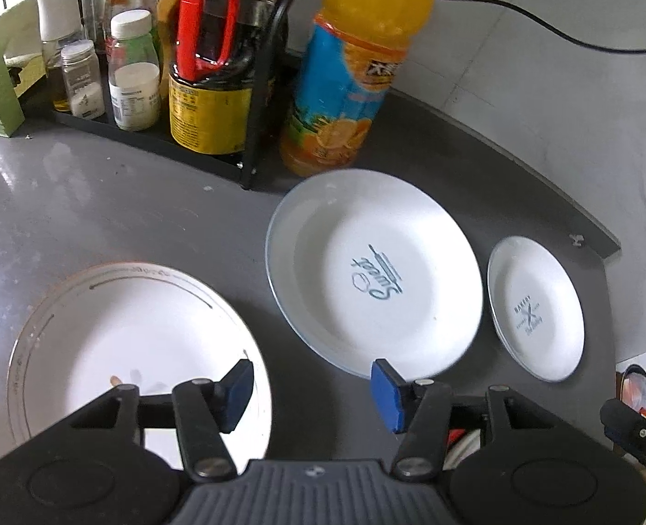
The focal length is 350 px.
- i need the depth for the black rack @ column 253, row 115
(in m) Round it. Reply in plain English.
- The black rack @ column 253, row 115 lies at roughly 0.26 meters from the camera.
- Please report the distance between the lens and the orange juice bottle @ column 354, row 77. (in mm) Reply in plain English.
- Along the camera's viewing axis, the orange juice bottle @ column 354, row 77 is 245 millimeters out.
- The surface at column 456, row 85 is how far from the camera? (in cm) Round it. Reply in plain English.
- From the viewpoint of this photo, the surface at column 456, row 85 is 39 centimeters away.
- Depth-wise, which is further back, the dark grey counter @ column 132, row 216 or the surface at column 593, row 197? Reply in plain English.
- Given the dark grey counter @ column 132, row 216 and the surface at column 593, row 197, the farther one from the lens is the surface at column 593, row 197.
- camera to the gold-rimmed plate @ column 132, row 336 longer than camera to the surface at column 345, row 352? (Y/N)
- N.
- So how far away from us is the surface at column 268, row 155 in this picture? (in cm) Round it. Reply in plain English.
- The estimated depth of the surface at column 268, row 155 from the camera is 36 centimeters.
